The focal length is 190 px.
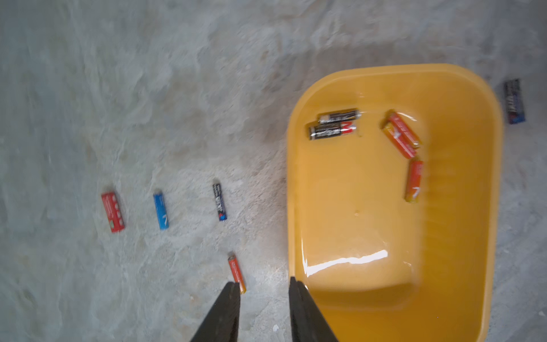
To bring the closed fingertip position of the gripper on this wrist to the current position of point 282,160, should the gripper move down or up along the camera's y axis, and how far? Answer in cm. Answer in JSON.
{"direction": "up", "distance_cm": 6.8}

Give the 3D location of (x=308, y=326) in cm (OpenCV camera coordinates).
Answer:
(1.4, 4.6, 6.3)

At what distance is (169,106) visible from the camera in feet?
0.741

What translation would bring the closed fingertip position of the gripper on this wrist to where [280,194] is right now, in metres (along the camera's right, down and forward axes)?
(0.016, -0.031, 0.129)

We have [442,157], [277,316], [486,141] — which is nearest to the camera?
[486,141]

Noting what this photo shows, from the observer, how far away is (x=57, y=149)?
0.791 ft

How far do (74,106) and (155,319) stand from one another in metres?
0.273

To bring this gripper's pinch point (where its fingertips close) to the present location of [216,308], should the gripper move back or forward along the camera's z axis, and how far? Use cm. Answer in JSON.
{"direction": "back", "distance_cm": 2.3}

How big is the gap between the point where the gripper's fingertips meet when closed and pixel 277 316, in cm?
18.1

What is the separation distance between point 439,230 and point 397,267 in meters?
0.058

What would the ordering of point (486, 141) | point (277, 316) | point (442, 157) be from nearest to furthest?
1. point (486, 141)
2. point (442, 157)
3. point (277, 316)

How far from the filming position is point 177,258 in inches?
9.54

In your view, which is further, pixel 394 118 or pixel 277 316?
pixel 277 316

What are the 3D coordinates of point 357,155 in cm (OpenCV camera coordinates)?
(10.0, -2.3, 21.1)

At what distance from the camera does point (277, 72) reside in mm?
213

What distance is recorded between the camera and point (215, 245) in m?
0.237

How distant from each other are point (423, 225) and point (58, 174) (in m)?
0.445

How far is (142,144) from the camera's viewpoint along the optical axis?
0.763 ft

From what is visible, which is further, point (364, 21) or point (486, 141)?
point (364, 21)

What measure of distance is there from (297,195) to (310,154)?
47 mm

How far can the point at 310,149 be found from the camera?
0.705 ft

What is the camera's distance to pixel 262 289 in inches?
9.30

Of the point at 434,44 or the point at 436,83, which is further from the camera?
the point at 434,44

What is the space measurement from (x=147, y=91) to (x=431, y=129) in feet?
1.043

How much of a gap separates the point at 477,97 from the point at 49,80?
445mm

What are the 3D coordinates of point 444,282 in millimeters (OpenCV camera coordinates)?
(180, 100, 193)

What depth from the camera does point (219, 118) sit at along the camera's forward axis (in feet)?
0.731
